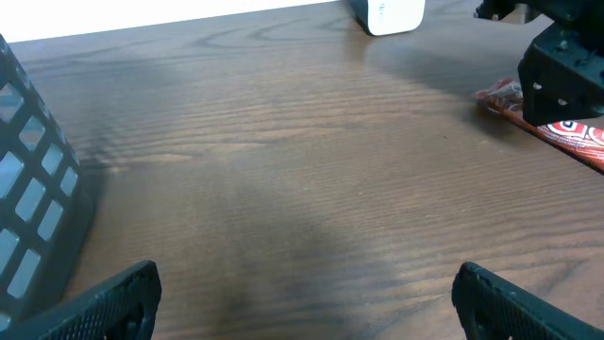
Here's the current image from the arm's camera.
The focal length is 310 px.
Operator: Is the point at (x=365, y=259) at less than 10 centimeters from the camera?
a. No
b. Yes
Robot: a
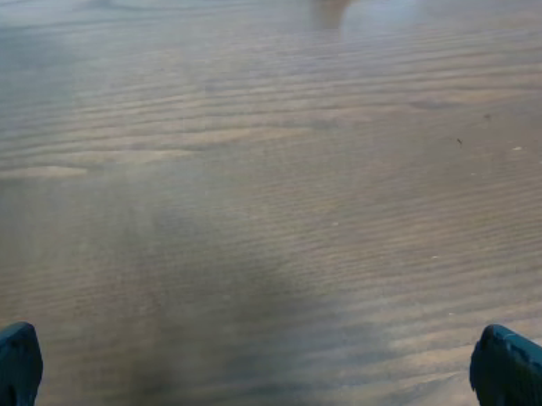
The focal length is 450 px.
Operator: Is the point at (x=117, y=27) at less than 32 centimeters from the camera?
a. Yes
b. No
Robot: b
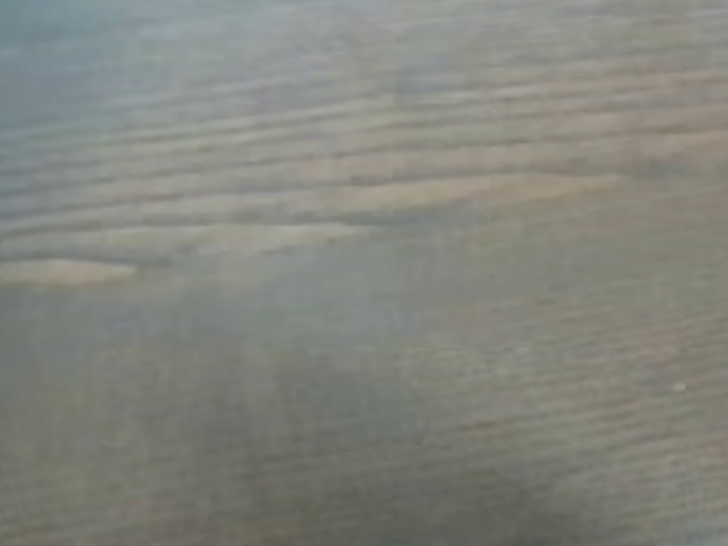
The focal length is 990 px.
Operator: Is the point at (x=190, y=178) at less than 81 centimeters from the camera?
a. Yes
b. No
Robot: a
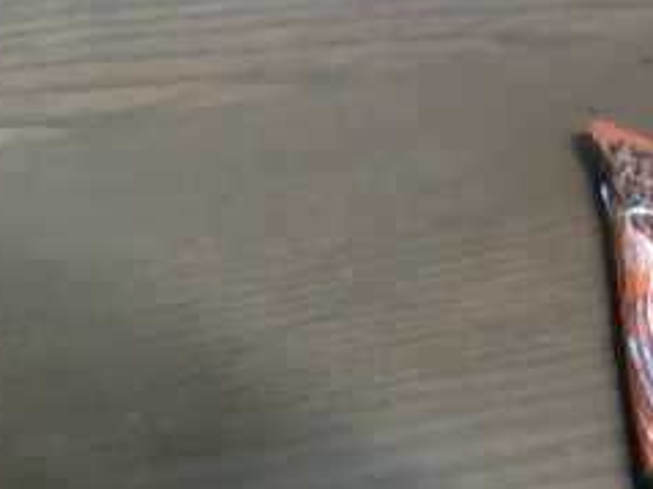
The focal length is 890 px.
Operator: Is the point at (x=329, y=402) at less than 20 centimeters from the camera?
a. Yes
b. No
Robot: b
